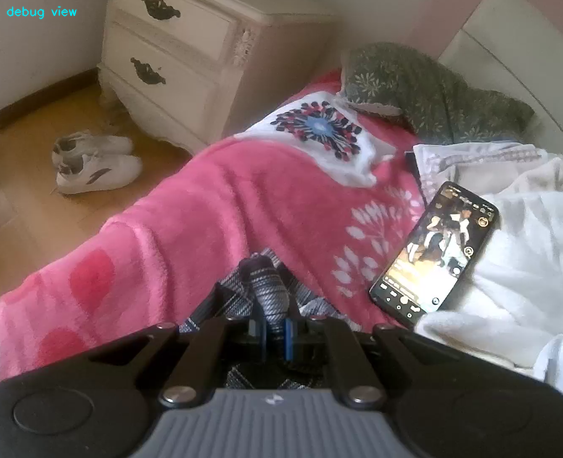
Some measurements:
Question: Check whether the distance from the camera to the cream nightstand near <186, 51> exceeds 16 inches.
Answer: Yes.

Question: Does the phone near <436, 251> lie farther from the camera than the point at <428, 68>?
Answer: No.

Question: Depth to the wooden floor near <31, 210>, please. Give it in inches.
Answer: Around 25.7 inches.

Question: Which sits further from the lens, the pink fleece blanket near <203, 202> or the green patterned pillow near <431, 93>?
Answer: The green patterned pillow.

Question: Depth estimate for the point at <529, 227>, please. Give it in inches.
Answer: Around 11.0 inches.

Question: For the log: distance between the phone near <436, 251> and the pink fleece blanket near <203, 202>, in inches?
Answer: Around 9.3 inches.

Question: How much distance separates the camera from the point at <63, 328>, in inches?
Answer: Around 7.0 inches.

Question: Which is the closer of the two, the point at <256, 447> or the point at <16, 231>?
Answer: The point at <256, 447>.

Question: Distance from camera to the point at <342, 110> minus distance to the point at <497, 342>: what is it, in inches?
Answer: Around 9.0 inches.

